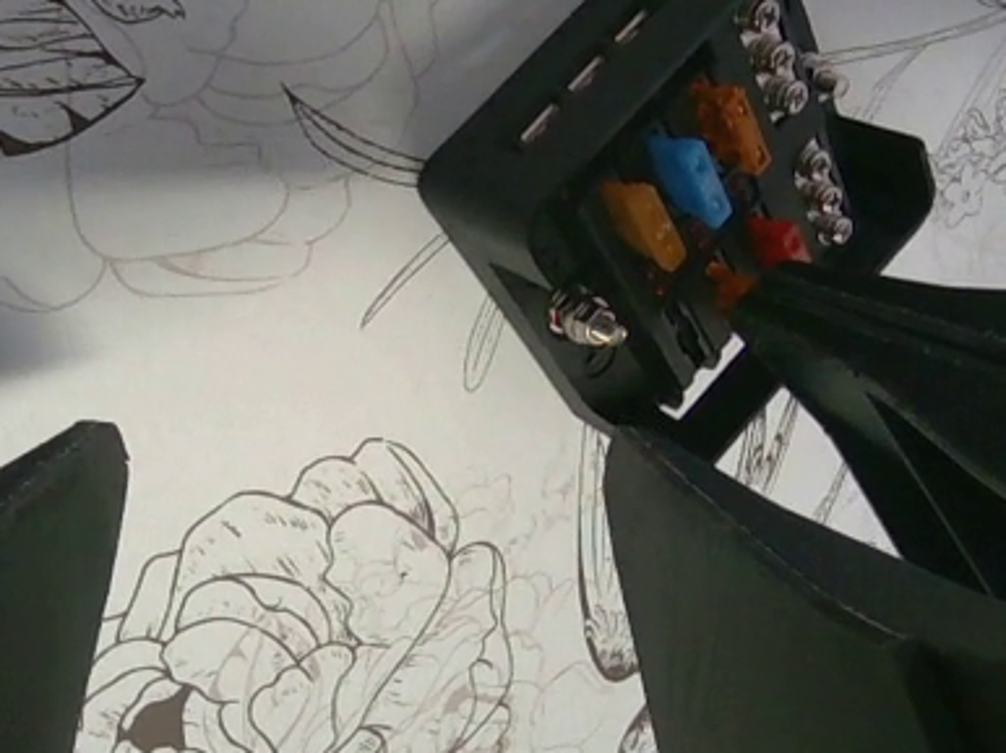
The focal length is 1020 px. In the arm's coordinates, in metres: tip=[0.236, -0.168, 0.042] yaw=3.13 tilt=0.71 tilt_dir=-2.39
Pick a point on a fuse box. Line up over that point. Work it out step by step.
Fuse box: pixel (660, 188)
Going straight down, the gripper lands at: (222, 349)
Error right in the picture ≈ 0.075 m
Error up in the picture ≈ 0.025 m
Picture right, in the arm's axes = (cos(yaw), sin(yaw)) = (cos(3.13), sin(3.13)) = (-1.000, 0.012)
Picture up, in the arm's axes = (-sin(yaw), cos(yaw)) = (-0.012, -1.000)
Move = error right · picture right + error up · picture up = 0.075 · (-1.000, 0.012) + 0.025 · (-0.012, -1.000) = (-0.075, -0.024) m
Goal = tip + move = (0.236, -0.168) + (-0.075, -0.024) = (0.161, -0.192) m
Length of the move = √((-0.075)² + (-0.024)²) = 0.079 m
Lined up already (within 0.02 m)? 0.079 ≥ 0.02, so no
